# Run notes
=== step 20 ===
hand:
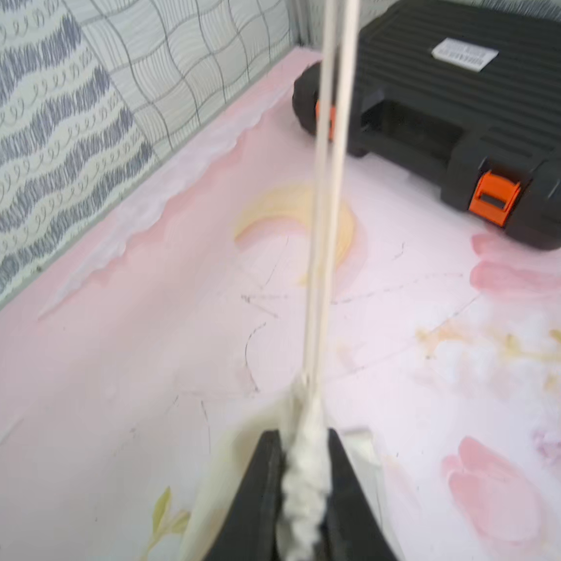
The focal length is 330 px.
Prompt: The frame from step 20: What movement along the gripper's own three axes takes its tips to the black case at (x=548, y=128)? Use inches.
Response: 9.5 inches to the right; 2.0 inches up; 10.9 inches forward

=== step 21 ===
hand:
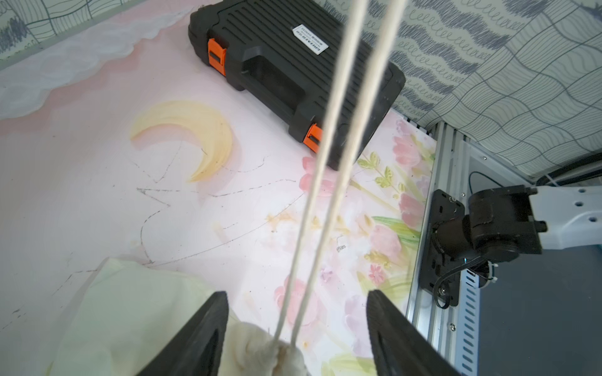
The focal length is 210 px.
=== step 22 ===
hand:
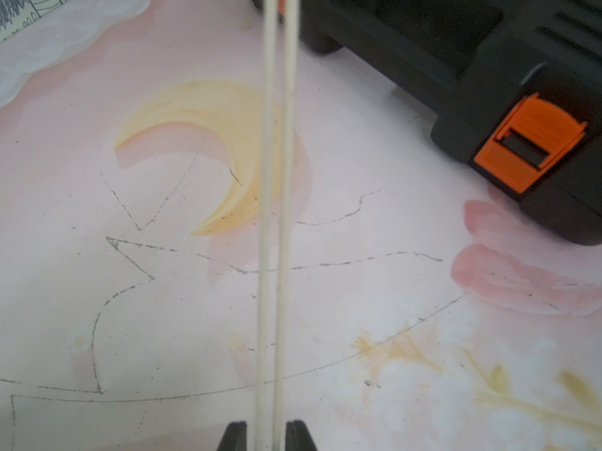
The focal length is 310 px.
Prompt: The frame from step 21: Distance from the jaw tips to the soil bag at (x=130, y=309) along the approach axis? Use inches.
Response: About 3.8 inches

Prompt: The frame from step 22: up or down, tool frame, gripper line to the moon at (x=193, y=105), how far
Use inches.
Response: 3.3 inches up

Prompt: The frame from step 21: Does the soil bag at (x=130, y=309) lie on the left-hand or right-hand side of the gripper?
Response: Left

